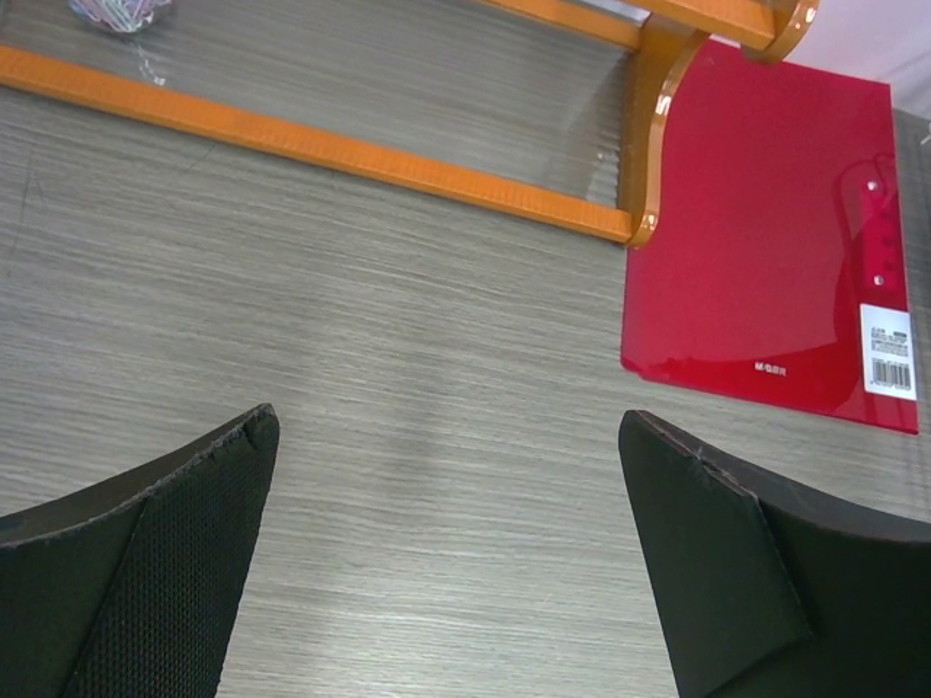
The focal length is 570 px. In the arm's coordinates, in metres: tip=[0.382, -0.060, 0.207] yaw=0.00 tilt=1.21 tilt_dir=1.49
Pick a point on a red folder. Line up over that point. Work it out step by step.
Red folder: at (764, 297)
Where the gripper would land: (382, 489)
Gap right in the image ~ 0.273 m
Gap up in the image ~ 0.142 m
Image right, in the arm's axes = (cos(yaw), sin(yaw)) = (cos(0.00), sin(0.00)) = (1.000, 0.000)
Image up, in the arm's axes = (-sin(yaw), cos(yaw)) = (0.000, 1.000)
Move = gap right * image right + gap up * image up = 0.273 * (1.000, 0.000) + 0.142 * (0.000, 1.000) = (0.273, 0.142) m
Goal = tip + move = (0.382, -0.060) + (0.273, 0.142) = (0.655, 0.082) m
Distance to move = sqrt(0.273**2 + 0.142**2) = 0.308 m
Lined up already (within 0.02 m)? 0.308 >= 0.02, so no
